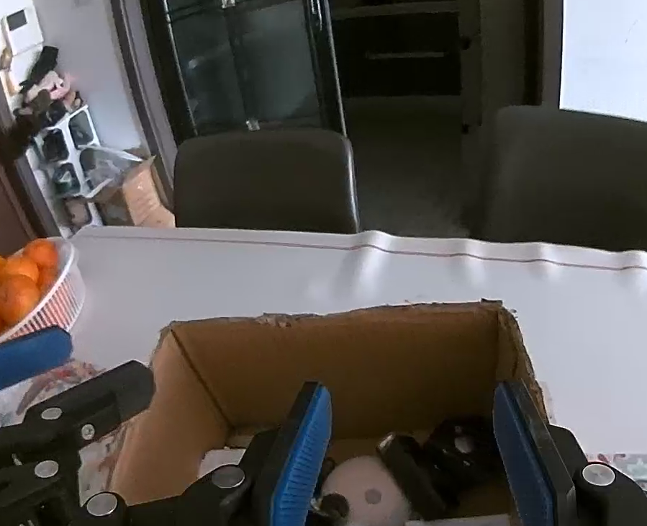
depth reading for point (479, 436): 0.30 m
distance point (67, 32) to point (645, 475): 2.26 m
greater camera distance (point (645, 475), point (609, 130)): point (609, 130)
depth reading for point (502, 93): 1.37 m
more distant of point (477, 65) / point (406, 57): point (406, 57)
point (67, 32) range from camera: 1.54 m
